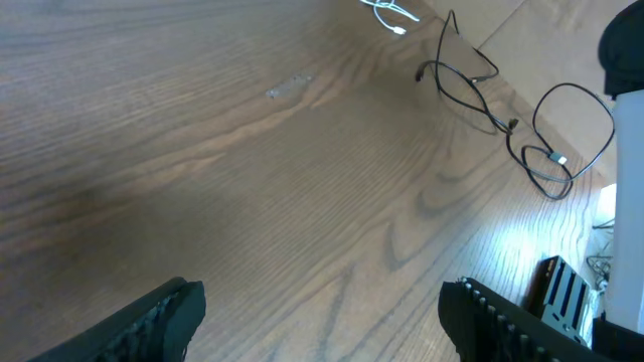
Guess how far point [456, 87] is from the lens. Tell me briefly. Looks like 62.4 cm.
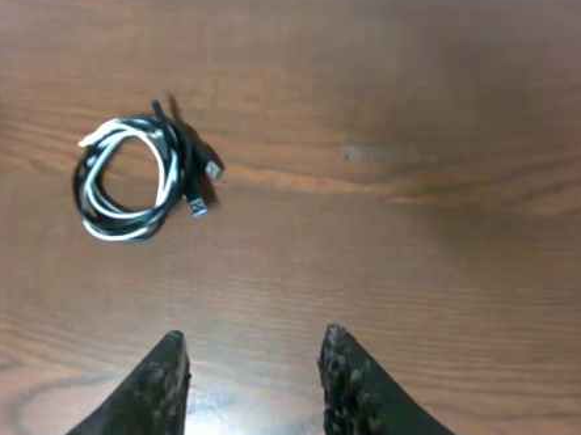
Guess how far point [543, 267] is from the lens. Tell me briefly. Looks like 36.6 cm.
